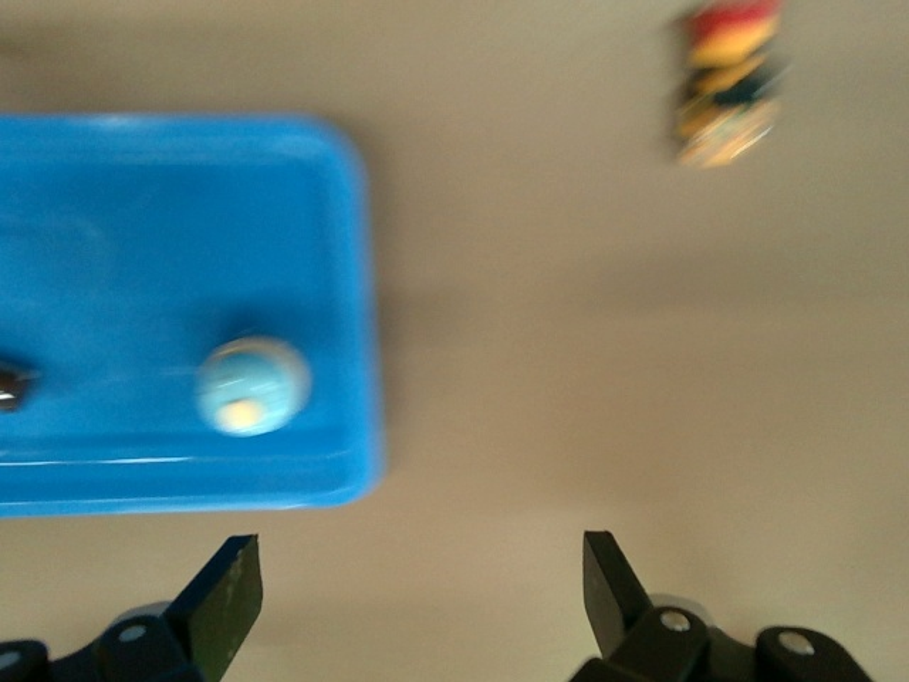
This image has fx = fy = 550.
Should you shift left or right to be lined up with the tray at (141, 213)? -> left
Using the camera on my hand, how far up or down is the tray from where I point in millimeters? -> 117 mm up
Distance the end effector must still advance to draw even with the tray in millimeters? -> about 175 mm
